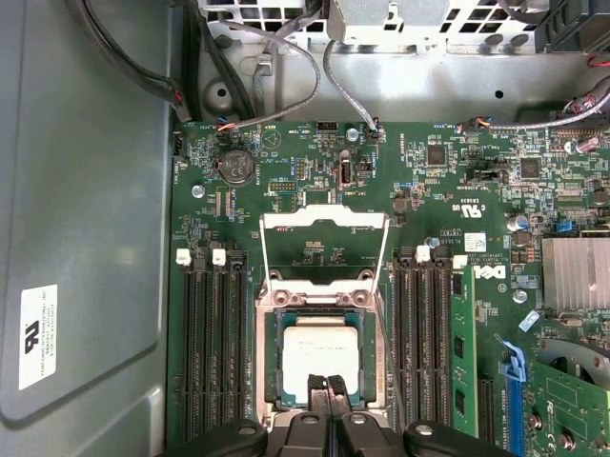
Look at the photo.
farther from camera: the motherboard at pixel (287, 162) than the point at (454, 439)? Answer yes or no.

yes

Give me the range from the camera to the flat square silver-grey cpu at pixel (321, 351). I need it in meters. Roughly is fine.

0.21 m, roughly.

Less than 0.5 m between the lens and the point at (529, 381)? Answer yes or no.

yes

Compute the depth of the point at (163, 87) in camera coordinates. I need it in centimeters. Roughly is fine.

It's 19 cm away.

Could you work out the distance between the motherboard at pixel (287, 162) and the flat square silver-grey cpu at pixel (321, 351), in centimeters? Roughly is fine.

About 11 cm.

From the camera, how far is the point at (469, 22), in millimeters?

Estimated at 232 mm.

